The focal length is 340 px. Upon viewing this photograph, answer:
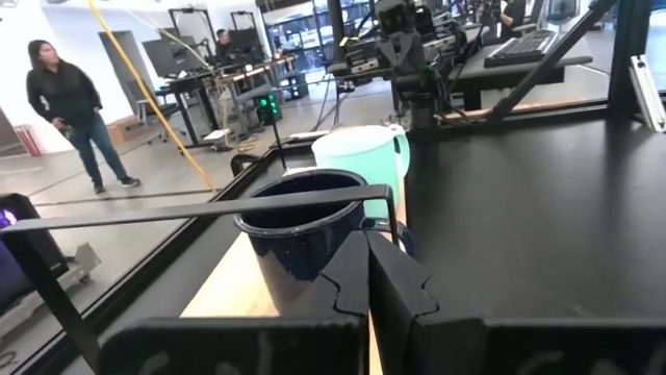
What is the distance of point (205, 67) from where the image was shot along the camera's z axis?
384.5cm

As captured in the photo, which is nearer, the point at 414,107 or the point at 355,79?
the point at 355,79

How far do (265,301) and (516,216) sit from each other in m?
0.314

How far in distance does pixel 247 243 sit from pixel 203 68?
13.435ft

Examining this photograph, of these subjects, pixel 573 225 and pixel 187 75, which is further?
pixel 187 75

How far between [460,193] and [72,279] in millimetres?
2342

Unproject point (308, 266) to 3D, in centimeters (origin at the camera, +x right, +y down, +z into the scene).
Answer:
(-2.0, 5.5, 24.5)

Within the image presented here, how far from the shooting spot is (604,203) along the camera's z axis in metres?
0.400

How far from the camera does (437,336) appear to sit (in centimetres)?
5.0

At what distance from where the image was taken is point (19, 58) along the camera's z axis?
423.3 cm

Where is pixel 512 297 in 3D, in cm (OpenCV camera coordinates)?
(16.2, 9.8, 30.7)

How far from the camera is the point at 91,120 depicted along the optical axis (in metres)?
3.242

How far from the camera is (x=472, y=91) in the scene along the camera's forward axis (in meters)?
1.014

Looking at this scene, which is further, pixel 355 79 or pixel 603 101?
pixel 603 101

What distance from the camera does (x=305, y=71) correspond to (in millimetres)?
4594

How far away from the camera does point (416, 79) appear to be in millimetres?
689

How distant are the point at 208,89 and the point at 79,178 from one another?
1980mm

